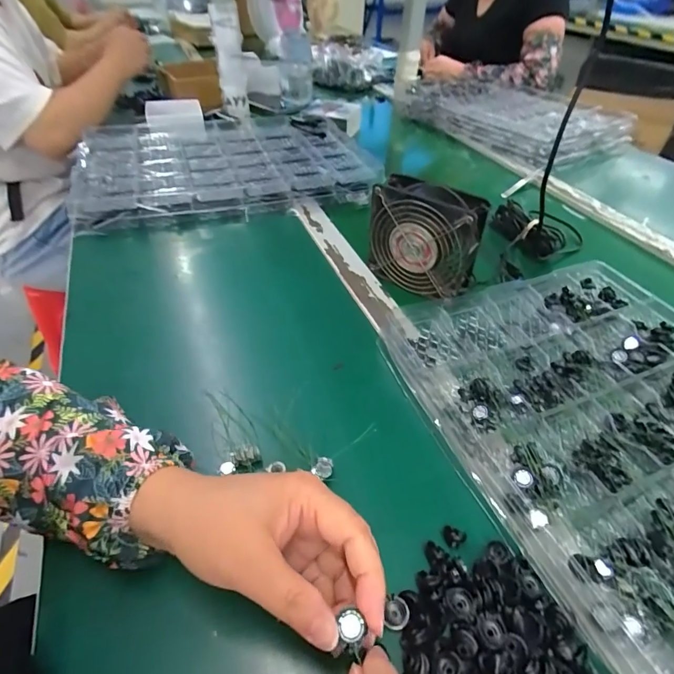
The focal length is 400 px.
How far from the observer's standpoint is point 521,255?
0.579 m

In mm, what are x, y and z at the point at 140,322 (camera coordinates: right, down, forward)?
(-315, -23, 642)

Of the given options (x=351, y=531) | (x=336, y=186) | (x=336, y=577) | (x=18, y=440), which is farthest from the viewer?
(x=336, y=186)

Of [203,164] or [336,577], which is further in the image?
[203,164]

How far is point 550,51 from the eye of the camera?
1.165m

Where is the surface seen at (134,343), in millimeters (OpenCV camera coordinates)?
(-328, 10, 650)

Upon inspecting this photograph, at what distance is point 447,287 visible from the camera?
46.3 cm

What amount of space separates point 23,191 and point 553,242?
1055 mm

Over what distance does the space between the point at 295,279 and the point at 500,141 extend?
0.570 meters

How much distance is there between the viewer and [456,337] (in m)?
0.398

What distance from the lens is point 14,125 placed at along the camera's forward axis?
2.451ft

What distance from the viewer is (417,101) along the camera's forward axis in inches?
40.69

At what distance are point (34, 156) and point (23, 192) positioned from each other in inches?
3.96

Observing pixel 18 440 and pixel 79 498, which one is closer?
pixel 79 498

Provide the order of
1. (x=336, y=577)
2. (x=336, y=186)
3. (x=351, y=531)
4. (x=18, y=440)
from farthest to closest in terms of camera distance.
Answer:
(x=336, y=186), (x=18, y=440), (x=336, y=577), (x=351, y=531)

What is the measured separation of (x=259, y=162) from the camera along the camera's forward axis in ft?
2.287

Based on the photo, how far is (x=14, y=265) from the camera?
37.27 inches

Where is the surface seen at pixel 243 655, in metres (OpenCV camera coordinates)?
(-0.055, 0.189, 0.238)

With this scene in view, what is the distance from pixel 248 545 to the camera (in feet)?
0.637

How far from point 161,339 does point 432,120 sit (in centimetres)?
83.5

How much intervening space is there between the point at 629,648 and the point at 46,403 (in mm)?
383

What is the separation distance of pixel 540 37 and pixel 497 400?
1.328 metres

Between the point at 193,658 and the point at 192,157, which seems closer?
the point at 193,658
